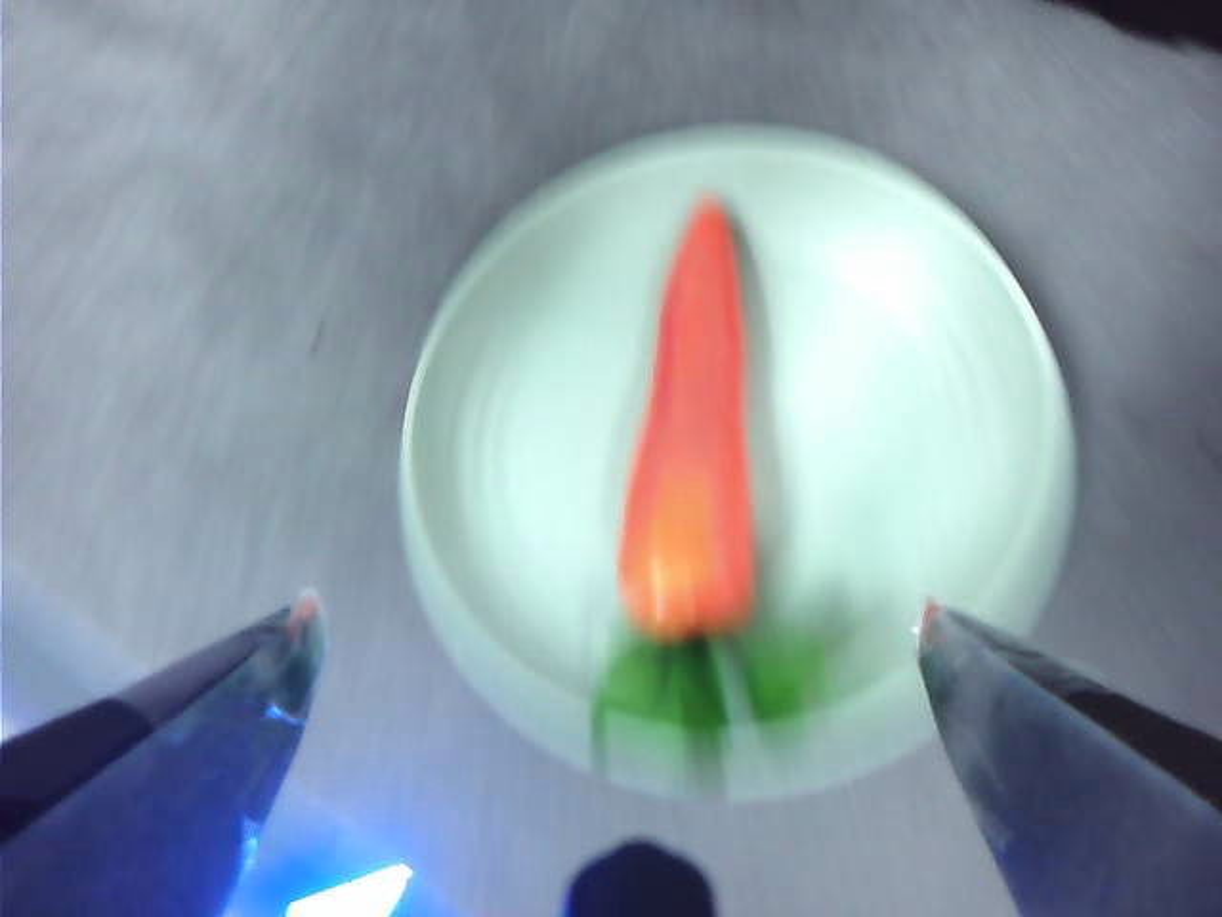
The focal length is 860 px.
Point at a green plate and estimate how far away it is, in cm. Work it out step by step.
Position in the image: (913, 434)
Edge pixels: (498, 711), (960, 215)
Span in pixels = sqrt((960 - 498)^2 + (711 - 215)^2) = 678 px
Physical span ≈ 21.1 cm
Distance = focal length * physical span / span in pixels = 860 * 21.1 / 678 = 26.8 cm
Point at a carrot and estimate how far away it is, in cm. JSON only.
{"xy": [690, 539], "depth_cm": 23.8}
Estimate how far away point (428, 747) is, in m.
0.290
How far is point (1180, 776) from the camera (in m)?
0.084
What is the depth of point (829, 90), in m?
0.292
